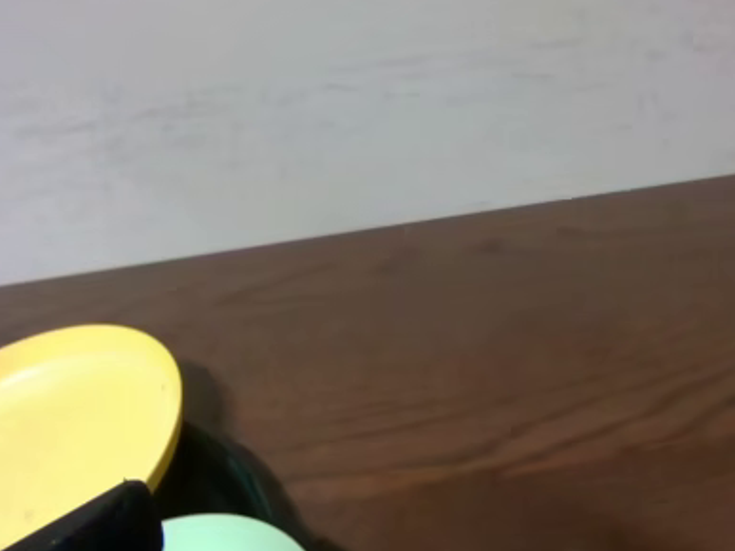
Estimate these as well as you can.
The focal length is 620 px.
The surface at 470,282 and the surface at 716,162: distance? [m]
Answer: A string stretched from the surface at 470,282 to the surface at 716,162 would measure 0.327 m.
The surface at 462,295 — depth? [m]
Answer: Seen from the camera, the surface at 462,295 lies at a depth of 0.486 m.
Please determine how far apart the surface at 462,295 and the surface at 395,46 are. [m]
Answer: The 3D distance between the surface at 462,295 and the surface at 395,46 comes to 0.235 m.
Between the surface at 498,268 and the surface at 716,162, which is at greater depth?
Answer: From the camera's viewpoint, the farther of the surface at 498,268 and the surface at 716,162 is the surface at 716,162.
